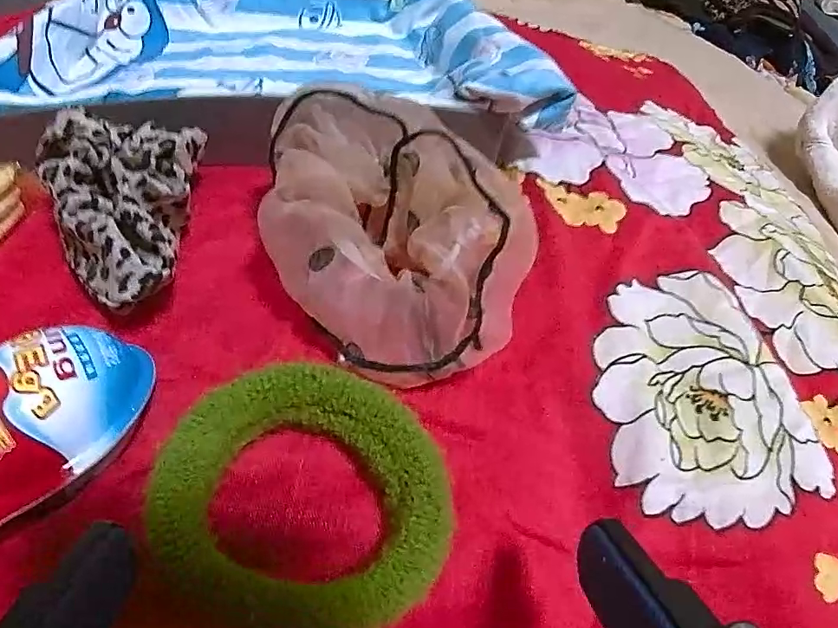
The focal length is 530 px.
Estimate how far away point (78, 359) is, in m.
0.126
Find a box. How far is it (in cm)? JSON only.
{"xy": [228, 134], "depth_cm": 22.4}
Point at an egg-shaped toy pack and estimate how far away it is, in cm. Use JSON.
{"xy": [55, 424], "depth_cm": 11.8}
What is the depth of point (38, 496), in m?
0.116
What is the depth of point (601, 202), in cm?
22.0
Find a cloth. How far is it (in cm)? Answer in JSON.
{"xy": [280, 35], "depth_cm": 34.5}
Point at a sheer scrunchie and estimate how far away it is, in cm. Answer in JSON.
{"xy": [393, 251], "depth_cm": 17.0}
